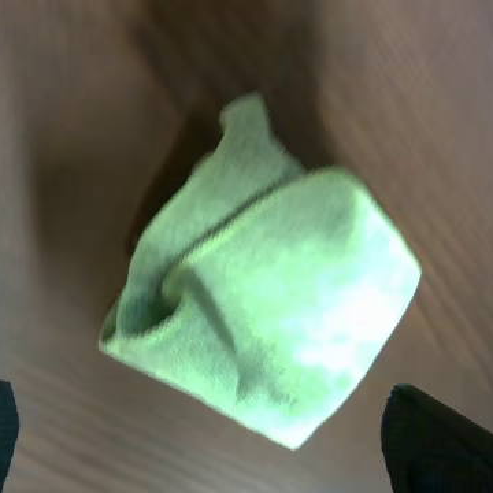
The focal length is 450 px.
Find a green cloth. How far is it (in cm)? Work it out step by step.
Position in the image: (256, 312)
Edges: (194, 394), (341, 170)
Span in the image = √((341 − 194)² + (394 − 170)²) = 268 px
True span ≈ 11.4 cm
Distance from the camera = focal length × true span ÷ span in the image = 450 × 11.4 ÷ 268 = 19.1 cm
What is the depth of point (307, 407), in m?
0.242
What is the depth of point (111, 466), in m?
0.230
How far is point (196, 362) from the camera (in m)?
0.187
